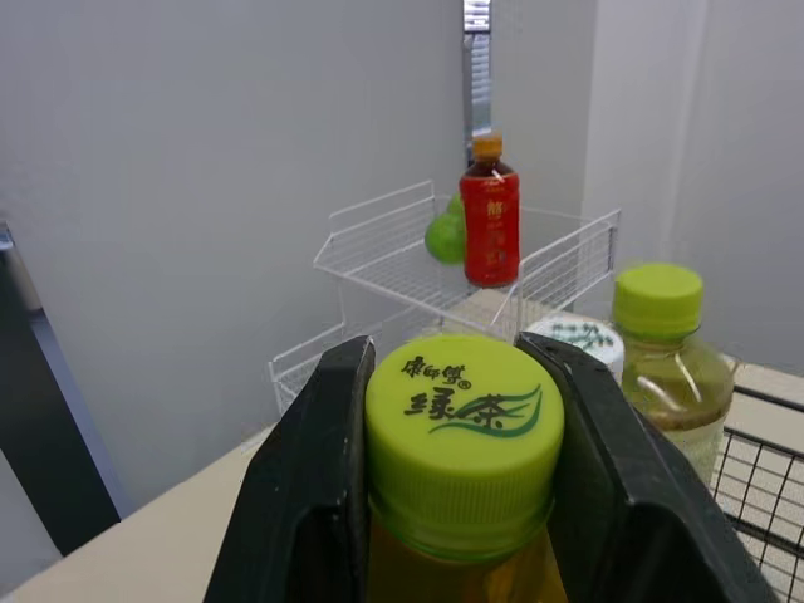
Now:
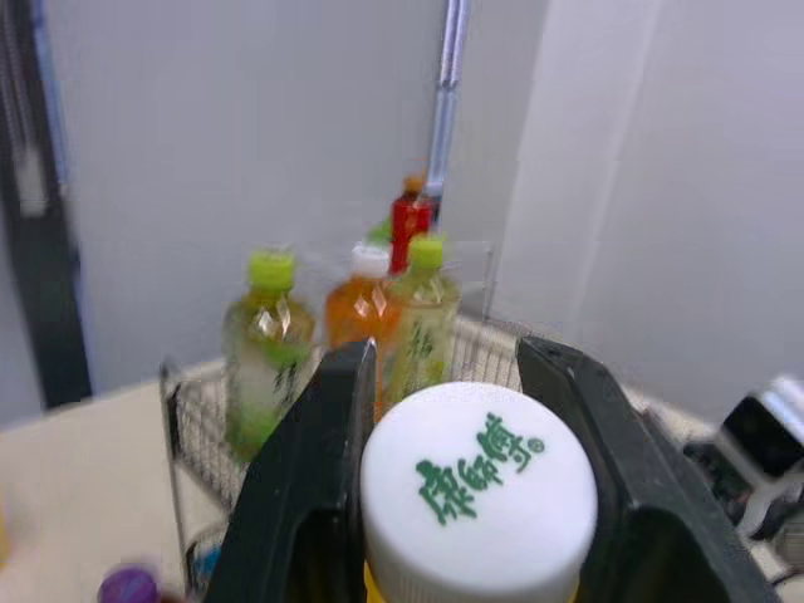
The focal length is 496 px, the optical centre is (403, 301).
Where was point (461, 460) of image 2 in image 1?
moved
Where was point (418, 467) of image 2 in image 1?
moved
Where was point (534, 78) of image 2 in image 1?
out of view
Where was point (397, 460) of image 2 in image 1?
moved
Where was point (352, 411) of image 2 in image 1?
on the gripper
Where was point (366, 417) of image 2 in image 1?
on the gripper
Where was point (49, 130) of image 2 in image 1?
out of view
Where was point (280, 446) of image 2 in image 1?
on the gripper
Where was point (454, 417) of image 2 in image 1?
moved
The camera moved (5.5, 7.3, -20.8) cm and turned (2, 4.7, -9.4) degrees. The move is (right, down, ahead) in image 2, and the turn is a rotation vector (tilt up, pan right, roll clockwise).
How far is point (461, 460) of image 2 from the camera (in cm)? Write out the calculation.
Match in image 1: it moved, so can't triangulate
Depth ≈ 6.5 cm
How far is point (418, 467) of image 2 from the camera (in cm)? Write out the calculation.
Match in image 1: it moved, so can't triangulate
Depth ≈ 6.5 cm
